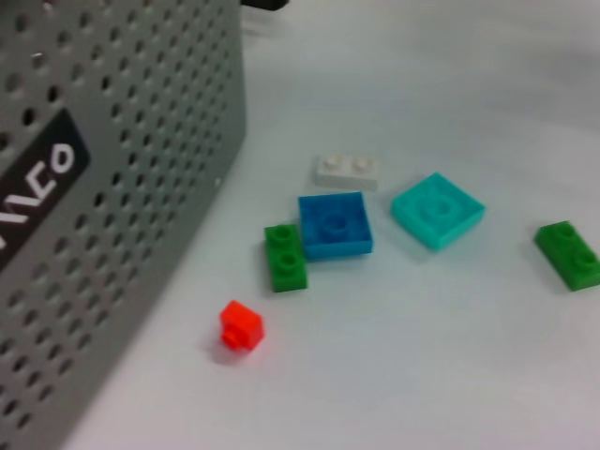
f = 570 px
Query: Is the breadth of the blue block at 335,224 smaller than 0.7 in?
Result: no
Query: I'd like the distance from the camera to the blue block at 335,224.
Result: That's 271 mm.
